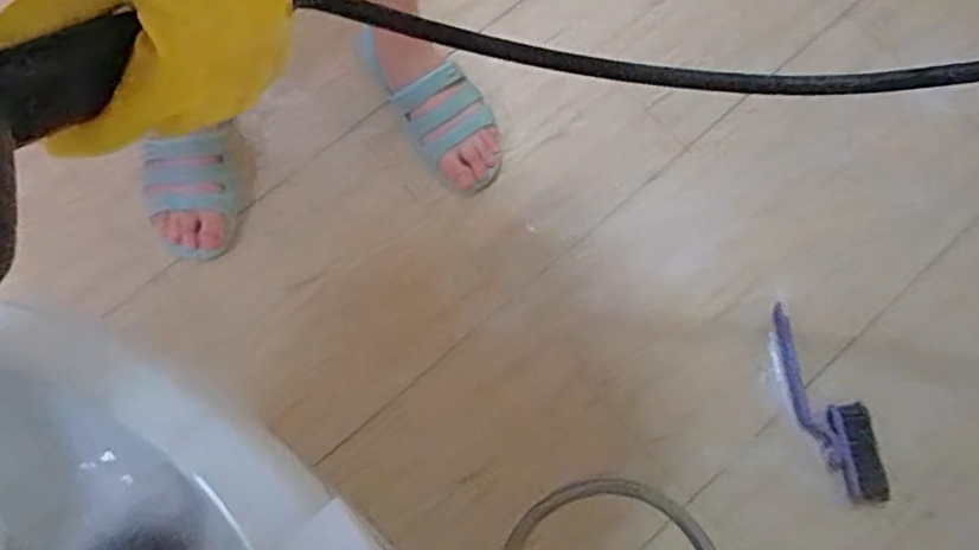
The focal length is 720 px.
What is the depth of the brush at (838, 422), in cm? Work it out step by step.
Opposite edges: (771, 330), (889, 498)
Real span across the view ~ 22.3 cm
Span in pixels = sqrt((889 - 771)**2 + (498 - 330)**2) = 205 px
Depth = focal length * real span / span in pixels = 720 * 22.3 / 205 = 78.3 cm
